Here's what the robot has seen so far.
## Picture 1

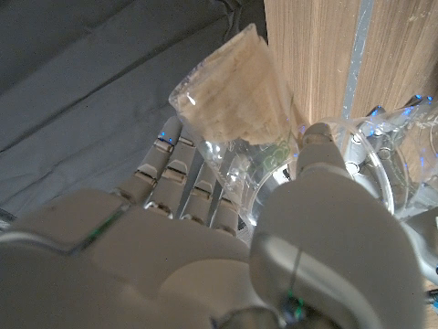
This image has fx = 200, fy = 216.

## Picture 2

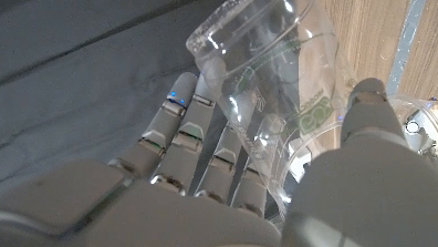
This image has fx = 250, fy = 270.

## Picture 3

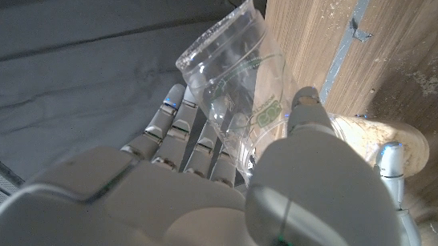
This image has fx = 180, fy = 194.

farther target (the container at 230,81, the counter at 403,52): The counter
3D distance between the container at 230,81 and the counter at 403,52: 0.285 m
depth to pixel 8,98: 0.430 m
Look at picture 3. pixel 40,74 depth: 0.425 m
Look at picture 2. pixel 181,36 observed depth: 0.499 m
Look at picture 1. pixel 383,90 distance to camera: 0.298 m
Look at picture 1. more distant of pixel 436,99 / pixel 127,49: Pixel 127,49
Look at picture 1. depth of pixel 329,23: 0.331 m
